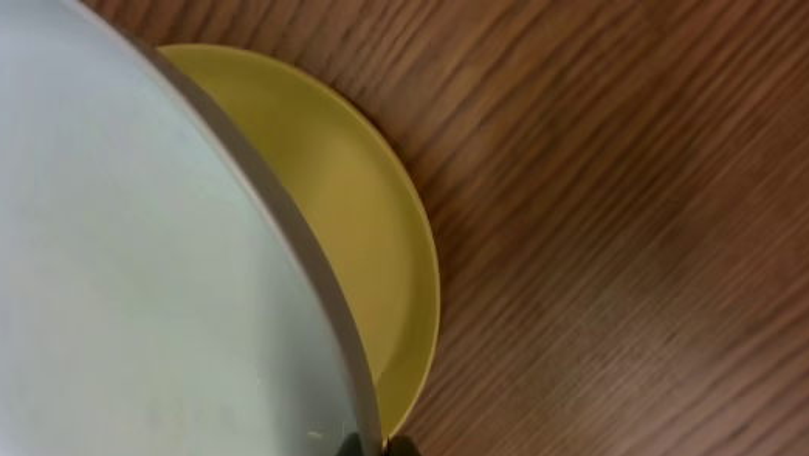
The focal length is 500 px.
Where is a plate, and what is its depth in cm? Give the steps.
Pixel: (327, 154)
Edges: (248, 52), (430, 364)
Span in the image = sqrt((430 - 248)^2 + (364 - 52)^2) = 361 px
Real span: about 13.6 cm
Depth = focal length * real span / span in the image = 500 * 13.6 / 361 = 18.8 cm
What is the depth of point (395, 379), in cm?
20.5
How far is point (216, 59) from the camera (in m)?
0.190
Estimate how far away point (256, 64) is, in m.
0.188
